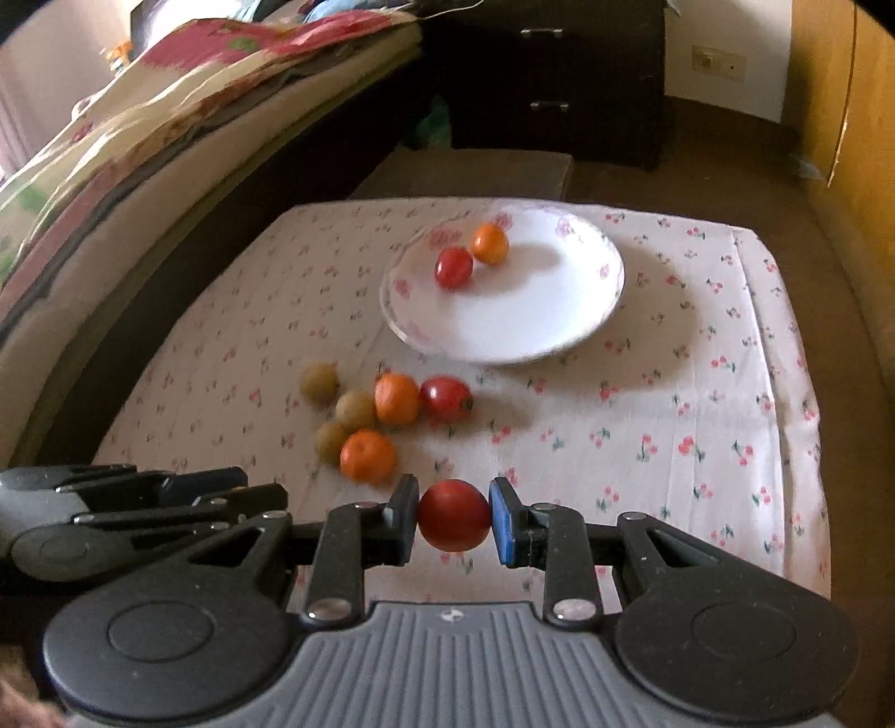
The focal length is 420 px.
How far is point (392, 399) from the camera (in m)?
0.26
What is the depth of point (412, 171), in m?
0.52
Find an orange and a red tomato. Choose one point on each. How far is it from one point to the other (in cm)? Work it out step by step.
Orange: pixel (368, 456), depth ≈ 24.7 cm
Red tomato: pixel (452, 512), depth ≈ 12.7 cm
Gap in the image plane ≈ 5.0 cm
Depth gap = 24.7 - 12.7 = 12.0 cm
Total distance = sqrt(gap in the image plane^2 + depth gap^2) = sqrt(5.0^2 + 12.0^2) = 13.0 cm
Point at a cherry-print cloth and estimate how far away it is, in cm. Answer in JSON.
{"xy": [682, 415], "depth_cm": 24.2}
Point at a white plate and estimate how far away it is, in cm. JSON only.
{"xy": [530, 307], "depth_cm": 31.5}
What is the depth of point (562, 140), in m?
0.90
